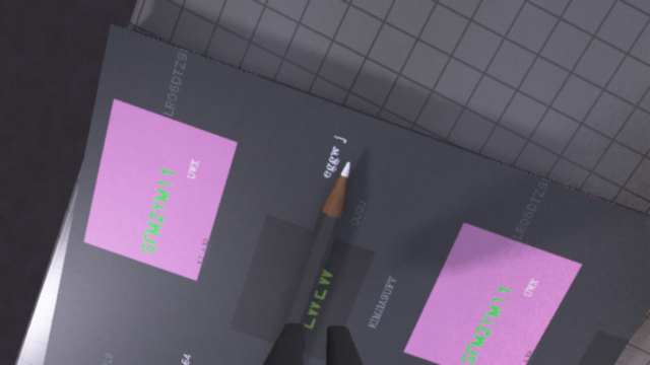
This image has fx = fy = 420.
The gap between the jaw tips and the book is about 51 millimetres.
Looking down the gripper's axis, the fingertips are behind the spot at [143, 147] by 27 millimetres.
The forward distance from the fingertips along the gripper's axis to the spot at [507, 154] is 31 millimetres.
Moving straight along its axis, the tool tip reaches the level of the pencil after 16 millimetres.
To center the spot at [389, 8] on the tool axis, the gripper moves 24 millimetres right and 102 millimetres up.
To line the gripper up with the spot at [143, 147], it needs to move 60 millimetres left.
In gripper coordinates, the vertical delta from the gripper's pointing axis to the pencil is 21 millimetres up.
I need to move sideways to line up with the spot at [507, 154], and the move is 67 millimetres right.
